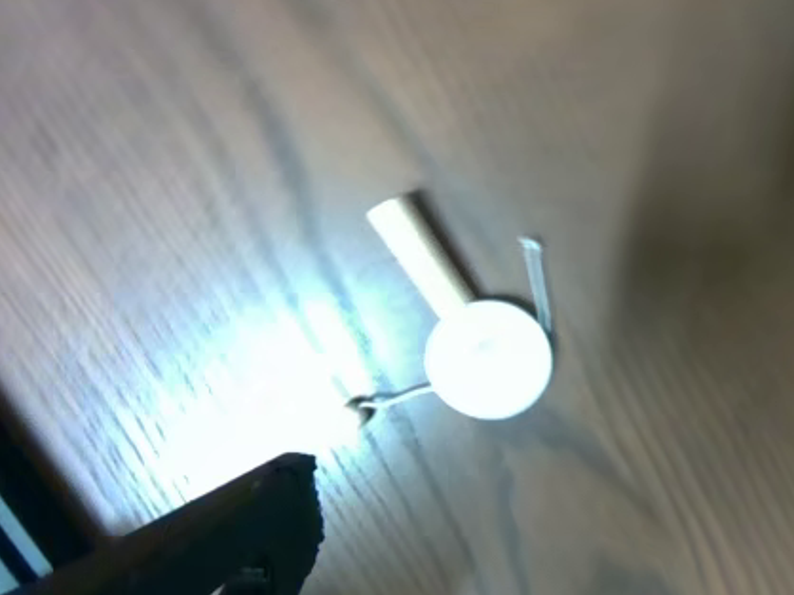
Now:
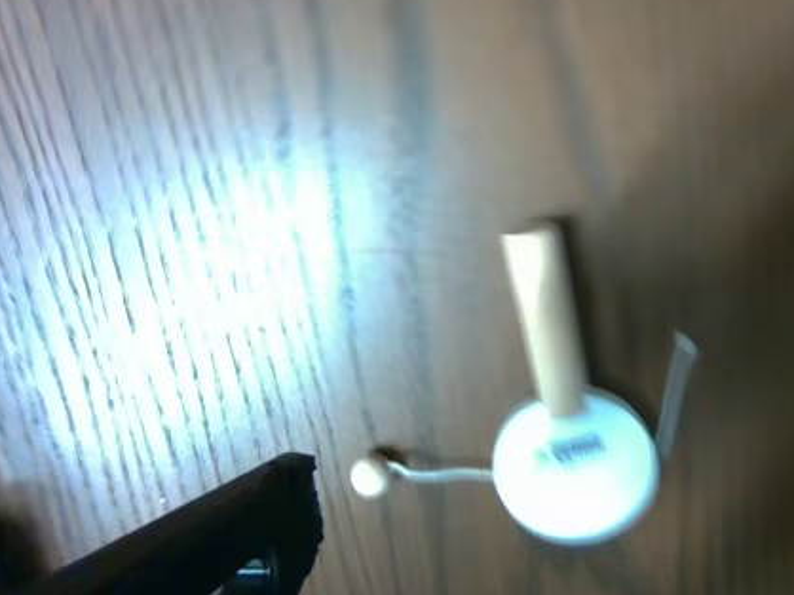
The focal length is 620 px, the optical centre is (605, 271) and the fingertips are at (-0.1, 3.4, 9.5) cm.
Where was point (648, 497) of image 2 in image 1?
[550, 362]
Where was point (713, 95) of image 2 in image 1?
[482, 72]
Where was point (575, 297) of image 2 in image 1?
[437, 240]
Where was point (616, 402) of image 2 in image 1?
[498, 302]
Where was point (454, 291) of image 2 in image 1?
[361, 269]
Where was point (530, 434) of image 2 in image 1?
[446, 345]
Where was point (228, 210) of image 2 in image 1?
[194, 269]
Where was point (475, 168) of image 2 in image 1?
[341, 180]
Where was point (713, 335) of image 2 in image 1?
[550, 232]
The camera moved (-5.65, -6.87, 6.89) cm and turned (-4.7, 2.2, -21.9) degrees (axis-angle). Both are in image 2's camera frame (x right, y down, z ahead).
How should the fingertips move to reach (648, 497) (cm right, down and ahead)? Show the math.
Same point in image 1: (550, 362)
Lens distortion: small
With the camera's turn undone = (550, 362) rotated by (4.7, -2.2, 21.9) degrees = (507, 281)
Disparity in y = 281 - 497 = -216 px
Pixels from centre = 281 - 271 = 10 px
Depth = (focal length * move down - pixels from centre * move ahead) / disparity = (620 * (-6.87) - 10 * 6.89) / (-216) = (-4259.4 - 68.9) / (-216) = -4328.3 / (-216) = 20.0 cm
Right of the camera = (x - centre x) * depth / focal length = (648 - 605) * 20.0 / 620 = 1.4 cm
Down from the camera = (y - centre y) * depth / focal length = (497 - 271) * 20.0 / 620 = 7.3 cm
From the fingertips = (right, down, depth) - fingertips = (1.4, 7.3, 20.0) - (-0.1, 3.4, 9.5) = (1.5, 3.9, 10.5) cm
Would closing now pinch that exact spot? no
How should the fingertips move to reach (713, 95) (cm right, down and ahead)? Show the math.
Same point in image 1: (482, 72)
Lens distortion: small
With the camera's turn undone = (482, 72) rotated by (4.7, -2.2, 21.9) degrees = (550, -24)
Disparity in x = 550 - 713 = -163 px
Pixels from centre = 550 - 605 = -55 px
Depth = (focal length * move right - pixels from centre * move ahead) / disparity = (620 * (-5.65) - (-55) * 6.89) / (-163) = (-3503 - (-378.95)) / (-163) = -3124.05 / (-163) = 19.2 cm
Right of the camera = (x - centre x) * depth / focal length = (713 - 605) * 19.2 / 620 = 3.3 cm
Down from the camera = (y - centre y) * depth / focal length = (95 - 271) * 19.2 / 620 = -5.5 cm
From the fingertips = (right, down, depth) - fingertips = (3.3, -5.5, 19.2) - (-0.1, 3.4, 9.5) = (3.4, -8.9, 9.7) cm
Would closing now pinch that exact spot? no
